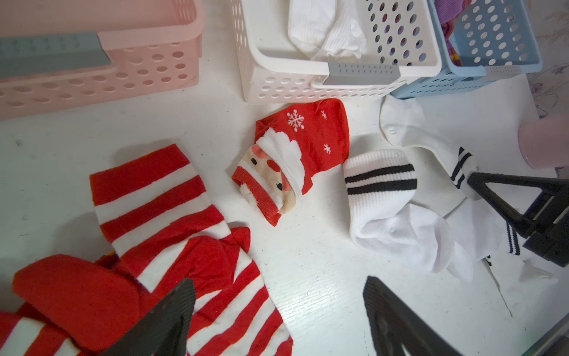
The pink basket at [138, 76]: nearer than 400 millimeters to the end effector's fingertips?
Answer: Yes.
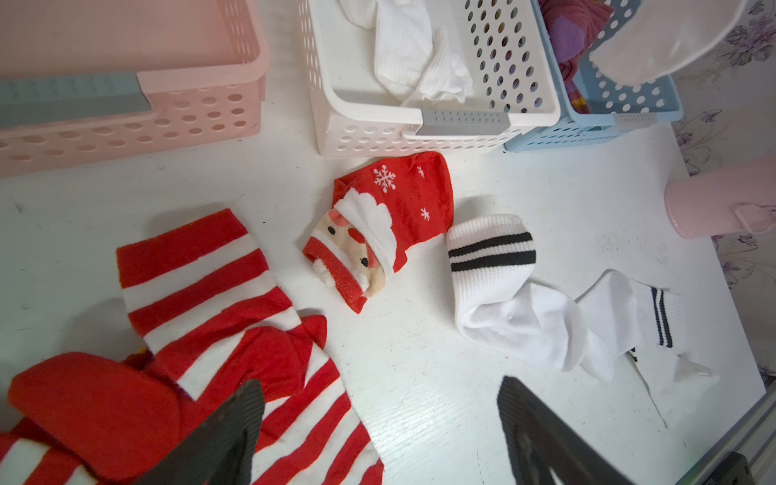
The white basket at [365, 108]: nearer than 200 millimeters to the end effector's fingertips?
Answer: Yes.
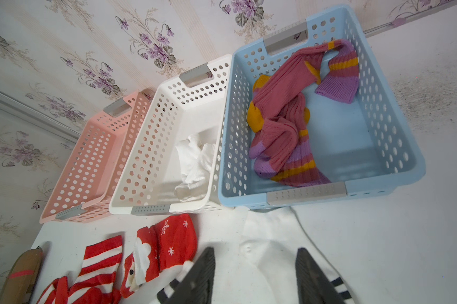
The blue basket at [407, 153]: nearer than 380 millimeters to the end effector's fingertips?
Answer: Yes.
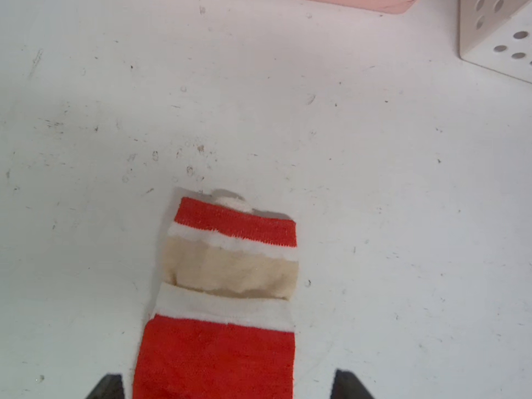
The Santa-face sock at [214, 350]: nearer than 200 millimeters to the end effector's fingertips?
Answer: Yes.
